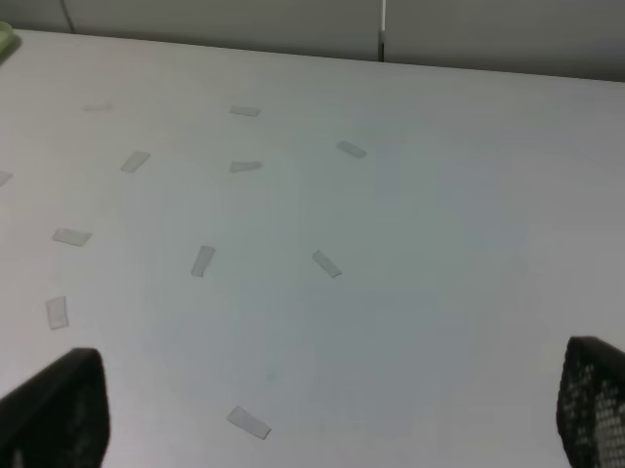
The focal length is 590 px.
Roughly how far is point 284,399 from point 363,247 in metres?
0.152

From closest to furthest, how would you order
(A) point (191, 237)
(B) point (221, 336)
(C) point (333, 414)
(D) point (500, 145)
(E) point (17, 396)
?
1. (E) point (17, 396)
2. (C) point (333, 414)
3. (B) point (221, 336)
4. (A) point (191, 237)
5. (D) point (500, 145)

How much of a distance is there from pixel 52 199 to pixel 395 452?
0.387m

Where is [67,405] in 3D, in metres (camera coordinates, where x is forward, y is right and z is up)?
(0.108, -0.044, -0.031)

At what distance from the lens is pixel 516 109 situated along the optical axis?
62.7cm

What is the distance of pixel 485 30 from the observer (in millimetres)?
651

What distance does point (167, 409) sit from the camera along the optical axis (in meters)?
0.416

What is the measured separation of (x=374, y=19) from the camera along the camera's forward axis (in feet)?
2.185

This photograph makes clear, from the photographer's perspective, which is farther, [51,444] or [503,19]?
[503,19]

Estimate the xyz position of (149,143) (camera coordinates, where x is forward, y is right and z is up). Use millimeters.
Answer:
(613, -169, 94)

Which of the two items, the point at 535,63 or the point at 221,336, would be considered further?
the point at 535,63

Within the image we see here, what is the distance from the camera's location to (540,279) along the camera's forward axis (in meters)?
0.476

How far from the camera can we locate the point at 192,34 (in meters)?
0.739

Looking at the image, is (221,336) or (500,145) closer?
(221,336)

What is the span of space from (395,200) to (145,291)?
23.2 cm

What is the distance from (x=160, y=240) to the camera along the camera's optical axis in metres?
0.522

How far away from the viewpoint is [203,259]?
1.656ft

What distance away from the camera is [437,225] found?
520 millimetres

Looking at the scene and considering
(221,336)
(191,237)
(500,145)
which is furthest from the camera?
(500,145)

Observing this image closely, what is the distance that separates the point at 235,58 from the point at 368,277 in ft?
1.204

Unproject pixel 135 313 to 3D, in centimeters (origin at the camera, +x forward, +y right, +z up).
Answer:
(47.1, -14.1, -6.2)

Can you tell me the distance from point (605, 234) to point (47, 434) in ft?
1.634

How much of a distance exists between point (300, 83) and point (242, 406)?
1.292 ft
